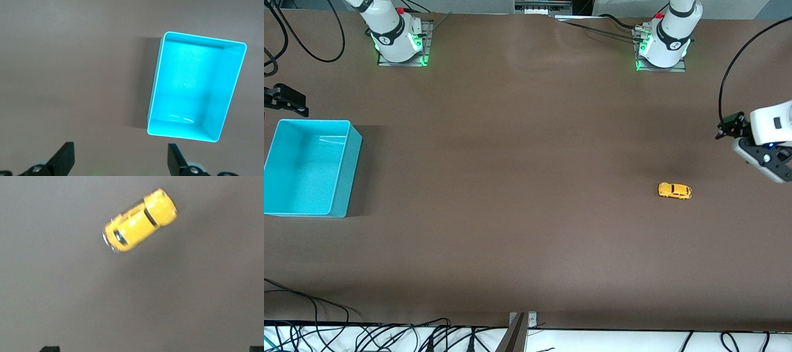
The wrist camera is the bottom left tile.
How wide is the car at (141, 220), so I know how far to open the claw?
It's about 0.048 metres across.

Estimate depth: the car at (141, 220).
Depth: 0.442 metres.

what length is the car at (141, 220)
Around 0.111 metres long.

